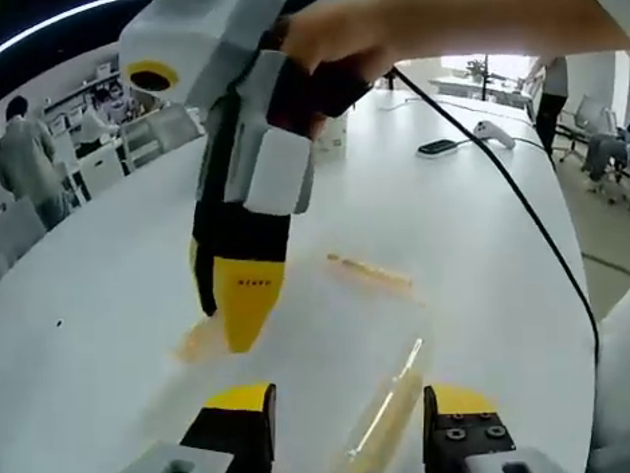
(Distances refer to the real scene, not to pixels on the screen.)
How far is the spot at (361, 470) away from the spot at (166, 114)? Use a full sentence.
Measured point to point, the spot at (361, 470) and the spot at (166, 114) are 2752 millimeters apart.

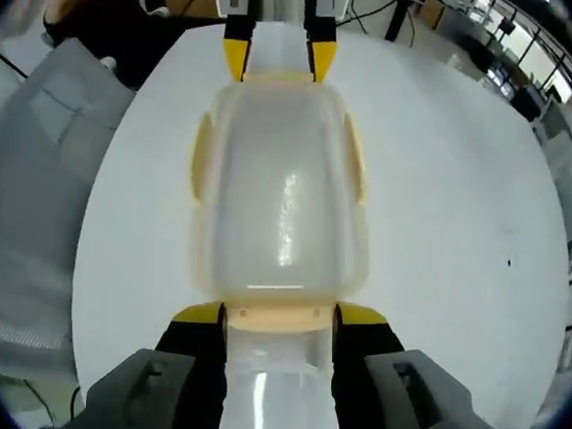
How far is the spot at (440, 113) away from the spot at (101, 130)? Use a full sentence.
Measured point to point, the spot at (440, 113) and the spot at (101, 130) are 530 millimeters apart.

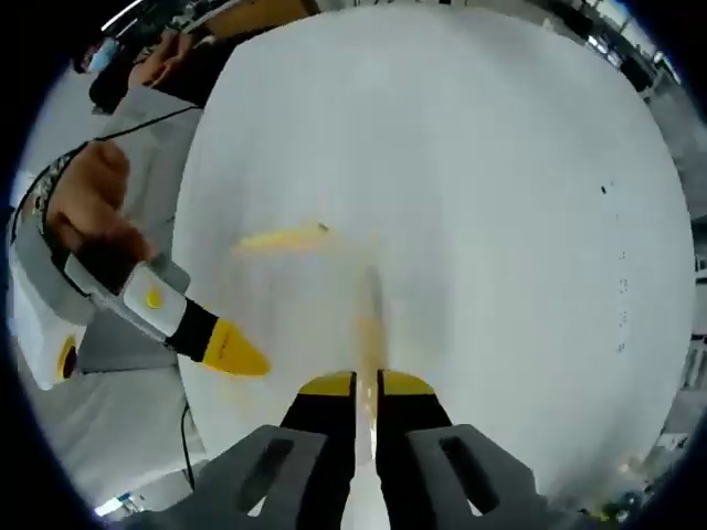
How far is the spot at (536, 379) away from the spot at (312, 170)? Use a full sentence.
Measured point to point, the spot at (536, 379) and the spot at (312, 170) are 323 millimeters apart.

